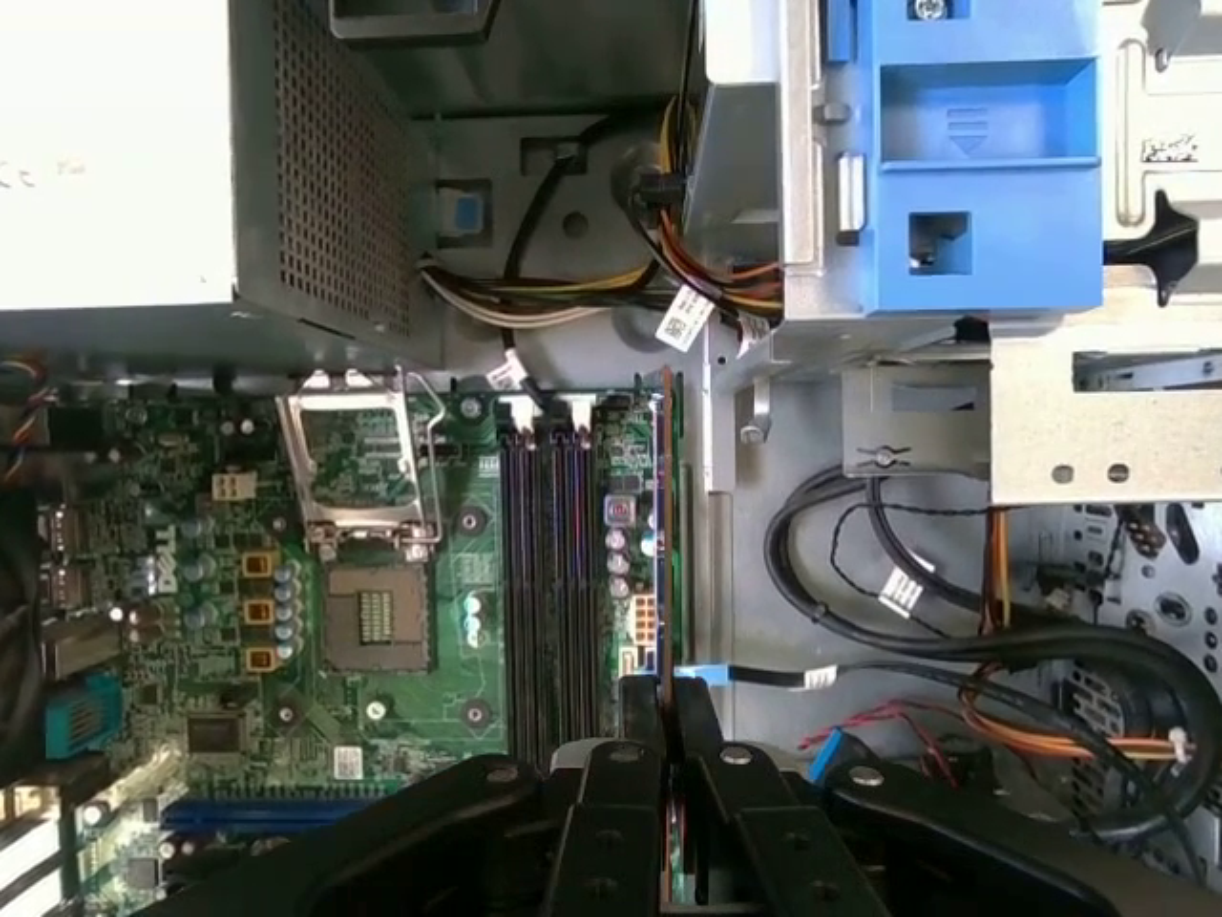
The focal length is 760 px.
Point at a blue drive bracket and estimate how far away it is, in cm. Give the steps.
Position in the image: (974, 132)
Edge pixels: (863, 157), (1098, 154)
Span in the image = √((1098 - 863)² + (157 - 154)²) = 235 px
True span ≈ 4.0 cm
Depth = focal length · true span / span in the image = 760 · 4.0 / 235 = 12.9 cm
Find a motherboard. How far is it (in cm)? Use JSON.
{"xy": [333, 600], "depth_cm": 29.1}
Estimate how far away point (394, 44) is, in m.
0.146
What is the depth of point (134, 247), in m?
0.146
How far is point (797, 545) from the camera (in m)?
0.302
